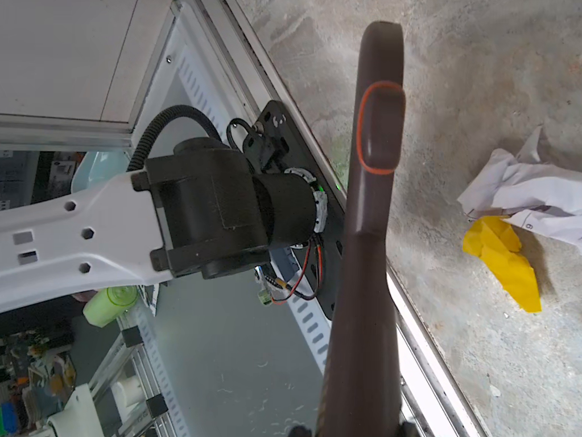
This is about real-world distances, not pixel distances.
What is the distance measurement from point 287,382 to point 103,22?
1.514 feet

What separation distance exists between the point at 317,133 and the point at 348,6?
10.0 cm

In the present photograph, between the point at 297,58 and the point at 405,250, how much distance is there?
0.194 m

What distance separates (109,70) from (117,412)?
1.920ft

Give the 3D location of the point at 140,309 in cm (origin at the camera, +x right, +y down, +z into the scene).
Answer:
(-24.7, 14.5, 68.8)

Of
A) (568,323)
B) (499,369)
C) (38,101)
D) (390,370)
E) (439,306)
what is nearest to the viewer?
(390,370)

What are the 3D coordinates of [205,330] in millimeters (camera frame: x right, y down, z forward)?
(-111, 142, 536)

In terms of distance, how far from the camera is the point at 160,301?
0.625 metres

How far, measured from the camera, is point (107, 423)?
83.0 cm

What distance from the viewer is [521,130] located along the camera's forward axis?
0.226m

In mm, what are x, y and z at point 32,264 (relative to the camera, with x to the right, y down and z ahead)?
(-139, 24, 233)

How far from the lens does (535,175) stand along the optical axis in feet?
0.674

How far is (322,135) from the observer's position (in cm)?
34.9

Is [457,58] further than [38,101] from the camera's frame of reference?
No

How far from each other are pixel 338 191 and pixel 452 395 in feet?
0.595

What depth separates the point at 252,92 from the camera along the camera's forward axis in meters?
0.406

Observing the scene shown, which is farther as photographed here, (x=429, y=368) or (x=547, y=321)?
(x=429, y=368)

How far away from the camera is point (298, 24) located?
35.7 centimetres

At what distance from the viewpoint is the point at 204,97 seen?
0.475 meters

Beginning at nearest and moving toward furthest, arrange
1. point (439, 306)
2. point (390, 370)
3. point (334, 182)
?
point (390, 370), point (439, 306), point (334, 182)

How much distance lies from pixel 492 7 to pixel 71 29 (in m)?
0.485

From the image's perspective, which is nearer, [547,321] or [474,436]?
[547,321]

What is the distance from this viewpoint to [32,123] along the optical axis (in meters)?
0.568
